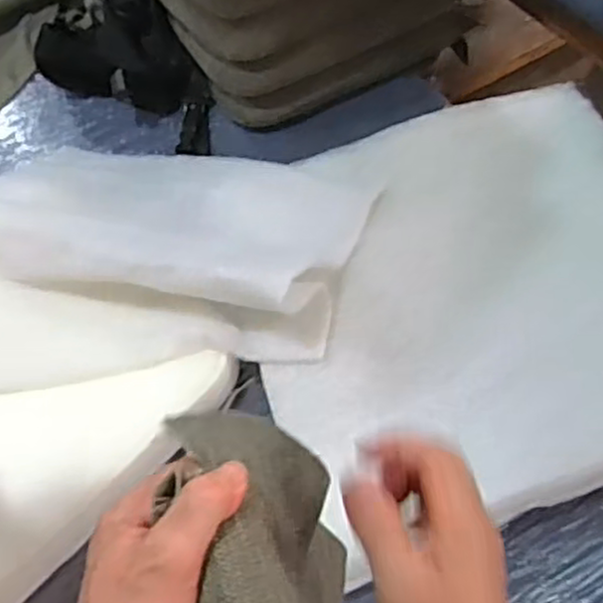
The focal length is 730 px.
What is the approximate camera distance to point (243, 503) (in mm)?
403

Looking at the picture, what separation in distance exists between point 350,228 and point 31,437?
1.465 ft

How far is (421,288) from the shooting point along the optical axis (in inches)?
34.64

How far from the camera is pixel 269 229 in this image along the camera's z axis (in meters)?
0.937

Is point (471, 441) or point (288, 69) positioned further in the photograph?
point (288, 69)

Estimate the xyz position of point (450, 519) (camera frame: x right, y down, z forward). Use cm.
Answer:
(8.0, 11.6, 39.5)

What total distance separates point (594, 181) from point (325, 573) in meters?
0.584

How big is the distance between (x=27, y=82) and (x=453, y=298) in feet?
2.853

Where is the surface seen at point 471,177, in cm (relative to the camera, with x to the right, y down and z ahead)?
(22.4, -16.4, 94.3)

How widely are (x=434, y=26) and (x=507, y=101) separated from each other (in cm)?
23.0

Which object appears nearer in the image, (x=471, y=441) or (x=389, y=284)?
(x=471, y=441)

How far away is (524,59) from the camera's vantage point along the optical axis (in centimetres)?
204.0

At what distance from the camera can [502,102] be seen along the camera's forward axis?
99.2 centimetres

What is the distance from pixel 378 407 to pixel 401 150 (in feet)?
1.209

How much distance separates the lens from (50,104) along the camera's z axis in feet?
4.138

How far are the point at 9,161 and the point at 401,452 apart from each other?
1.006 metres

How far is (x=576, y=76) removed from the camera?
1968 mm

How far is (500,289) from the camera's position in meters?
0.863

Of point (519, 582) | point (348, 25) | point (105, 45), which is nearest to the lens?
point (519, 582)

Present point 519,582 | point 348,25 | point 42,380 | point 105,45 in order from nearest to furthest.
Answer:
1. point 519,582
2. point 42,380
3. point 348,25
4. point 105,45

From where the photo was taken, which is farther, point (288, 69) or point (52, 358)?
point (288, 69)

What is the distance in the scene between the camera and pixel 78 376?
92.8 centimetres

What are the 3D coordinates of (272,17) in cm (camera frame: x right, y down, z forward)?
(-4.1, -41.4, 105.0)
